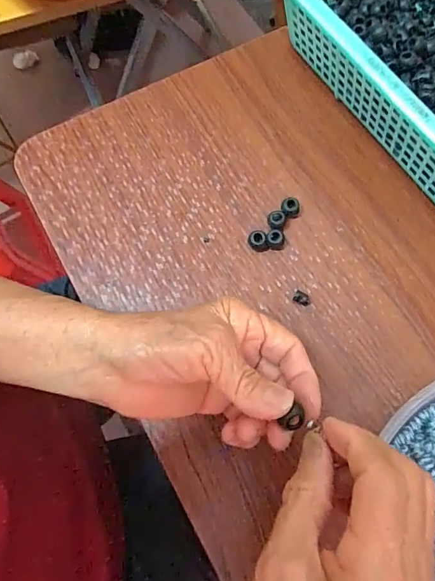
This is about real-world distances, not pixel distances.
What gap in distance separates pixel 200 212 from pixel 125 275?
7.8 centimetres

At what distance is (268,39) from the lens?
1.301 ft

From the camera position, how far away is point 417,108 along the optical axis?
0.808 ft

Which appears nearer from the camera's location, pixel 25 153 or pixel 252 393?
pixel 252 393

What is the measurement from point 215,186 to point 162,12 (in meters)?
0.554

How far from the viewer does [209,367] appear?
0.773ft

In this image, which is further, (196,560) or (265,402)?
(196,560)

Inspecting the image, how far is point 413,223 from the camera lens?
33.6cm

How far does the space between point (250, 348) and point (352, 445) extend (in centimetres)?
8.7

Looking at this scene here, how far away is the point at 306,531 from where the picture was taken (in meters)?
0.190

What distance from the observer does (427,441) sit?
27.7cm

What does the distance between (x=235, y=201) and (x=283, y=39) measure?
7.56 inches

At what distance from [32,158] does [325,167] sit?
0.834 ft

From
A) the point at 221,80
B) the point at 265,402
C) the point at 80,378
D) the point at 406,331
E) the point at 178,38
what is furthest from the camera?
the point at 178,38

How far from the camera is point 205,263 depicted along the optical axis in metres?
0.338

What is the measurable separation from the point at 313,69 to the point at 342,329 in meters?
0.243

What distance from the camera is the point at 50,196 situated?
1.205ft

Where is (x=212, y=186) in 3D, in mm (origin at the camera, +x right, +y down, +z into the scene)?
(-1, -93, 356)

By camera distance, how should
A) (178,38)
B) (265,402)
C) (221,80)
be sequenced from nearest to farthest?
(265,402) < (221,80) < (178,38)

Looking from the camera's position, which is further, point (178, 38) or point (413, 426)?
point (178, 38)

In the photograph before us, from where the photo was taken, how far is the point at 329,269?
13.07 inches

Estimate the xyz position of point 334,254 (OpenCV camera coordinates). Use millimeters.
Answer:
(100, -33, 334)

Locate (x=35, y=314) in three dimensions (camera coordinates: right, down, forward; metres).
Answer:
(-0.103, 0.010, 0.271)
